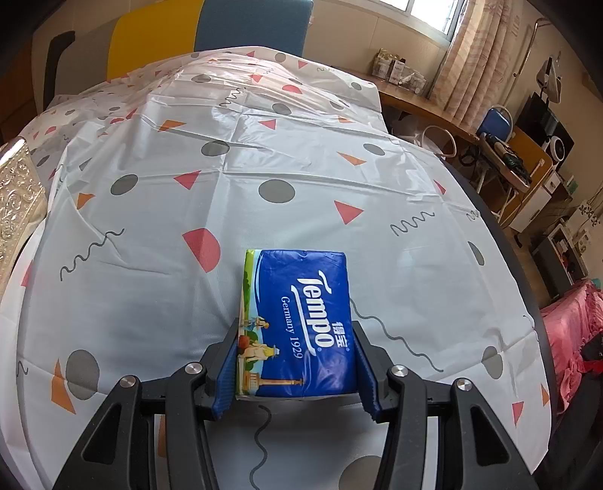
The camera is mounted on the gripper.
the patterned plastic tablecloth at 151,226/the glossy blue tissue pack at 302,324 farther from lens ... patterned plastic tablecloth
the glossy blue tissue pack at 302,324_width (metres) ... 0.050
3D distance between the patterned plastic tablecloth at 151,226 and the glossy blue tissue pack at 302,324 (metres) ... 0.132
